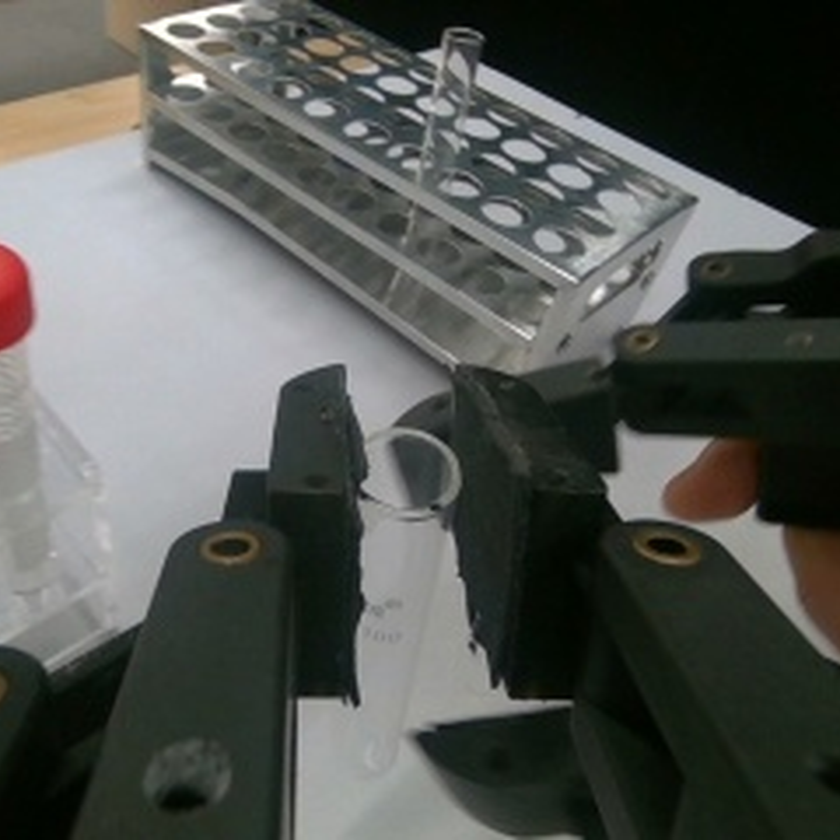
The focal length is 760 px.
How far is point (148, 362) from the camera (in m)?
0.305
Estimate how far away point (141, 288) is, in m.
0.336
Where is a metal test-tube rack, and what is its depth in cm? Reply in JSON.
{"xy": [519, 236], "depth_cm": 27.0}
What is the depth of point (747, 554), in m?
0.276
